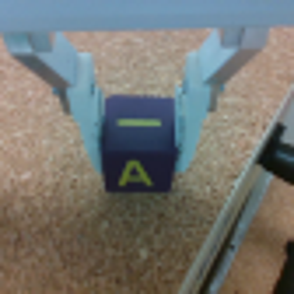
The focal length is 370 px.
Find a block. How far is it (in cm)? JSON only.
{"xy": [138, 152], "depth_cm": 18.0}
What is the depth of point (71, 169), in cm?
22.1
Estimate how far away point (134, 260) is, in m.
0.185
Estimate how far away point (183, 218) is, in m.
0.202
